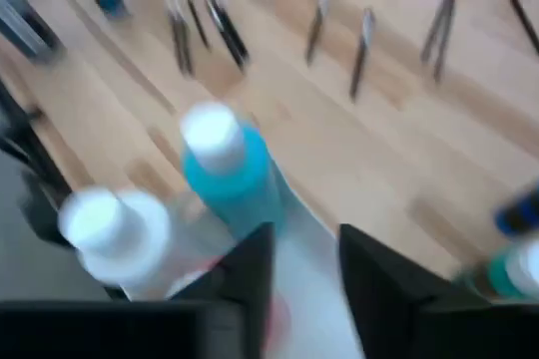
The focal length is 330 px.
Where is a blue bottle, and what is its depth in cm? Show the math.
Position in the image: (228, 165)
Edge pixels: (187, 180), (270, 158)
Size in the image = √((270 - 187)² + (180 - 158)²) = 86 px
Actual size ≈ 4.7 cm
Depth = focal length × actual size / size in the image = 330 × 4.7 / 86 = 18.0 cm
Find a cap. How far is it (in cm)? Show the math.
Position in the image: (210, 126)
Edge pixels: (190, 150), (238, 124)
Size in the image = √((238 - 190)² + (150 - 124)²) = 55 px
Actual size ≈ 2.6 cm
Depth = focal length × actual size / size in the image = 330 × 2.6 / 55 = 15.6 cm
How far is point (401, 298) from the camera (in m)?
0.062
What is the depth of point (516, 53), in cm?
36.1
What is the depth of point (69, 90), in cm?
40.3
